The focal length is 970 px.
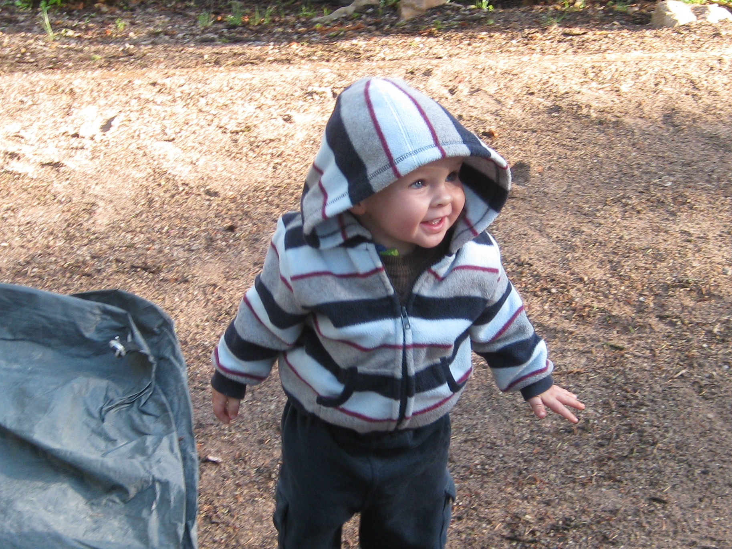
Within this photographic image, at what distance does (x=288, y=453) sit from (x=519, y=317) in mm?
549

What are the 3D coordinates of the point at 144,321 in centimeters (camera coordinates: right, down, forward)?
(-68, 15, 300)

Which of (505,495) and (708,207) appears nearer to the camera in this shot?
(505,495)

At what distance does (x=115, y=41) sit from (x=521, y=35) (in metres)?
2.37

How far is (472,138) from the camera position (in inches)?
70.1

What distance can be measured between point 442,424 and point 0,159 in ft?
10.0

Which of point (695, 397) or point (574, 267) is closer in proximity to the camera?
point (695, 397)

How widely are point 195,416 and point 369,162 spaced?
61.9 inches

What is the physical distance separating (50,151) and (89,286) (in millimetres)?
1055

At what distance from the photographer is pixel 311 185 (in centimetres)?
179

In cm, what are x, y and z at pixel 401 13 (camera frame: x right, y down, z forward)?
(23, -169, 650)

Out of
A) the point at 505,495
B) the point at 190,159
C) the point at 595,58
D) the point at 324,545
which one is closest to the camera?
the point at 324,545

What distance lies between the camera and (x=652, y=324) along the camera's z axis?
3.34 meters

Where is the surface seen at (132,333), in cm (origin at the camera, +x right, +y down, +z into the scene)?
(-70, 18, 291)

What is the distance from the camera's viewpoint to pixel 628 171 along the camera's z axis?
4238 mm

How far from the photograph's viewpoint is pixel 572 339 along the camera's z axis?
3293mm

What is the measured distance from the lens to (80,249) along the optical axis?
382 centimetres

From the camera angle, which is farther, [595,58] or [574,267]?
[595,58]

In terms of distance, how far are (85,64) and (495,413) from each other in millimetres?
3368

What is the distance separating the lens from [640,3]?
6.33 meters

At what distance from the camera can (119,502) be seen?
2.44m

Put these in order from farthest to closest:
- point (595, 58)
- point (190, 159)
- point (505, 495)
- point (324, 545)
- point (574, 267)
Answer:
1. point (595, 58)
2. point (190, 159)
3. point (574, 267)
4. point (505, 495)
5. point (324, 545)

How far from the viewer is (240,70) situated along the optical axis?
5.05 metres
